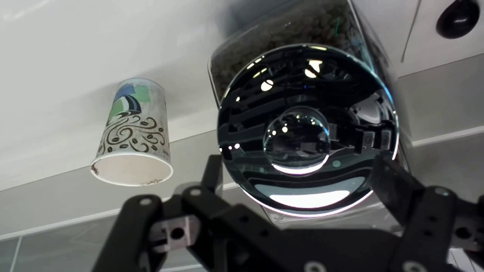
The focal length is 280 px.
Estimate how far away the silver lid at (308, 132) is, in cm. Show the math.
Actual size ~ 11.9 cm
Edges: (281, 47), (333, 210)
Size in the image = sqrt((333 - 281)**2 + (210 - 47)**2) = 171 px
Distance = focal length * actual size / size in the image = 280 * 11.9 / 171 = 19.5 cm
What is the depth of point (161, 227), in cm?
10.8
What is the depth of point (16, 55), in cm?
29.7
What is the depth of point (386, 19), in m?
0.305
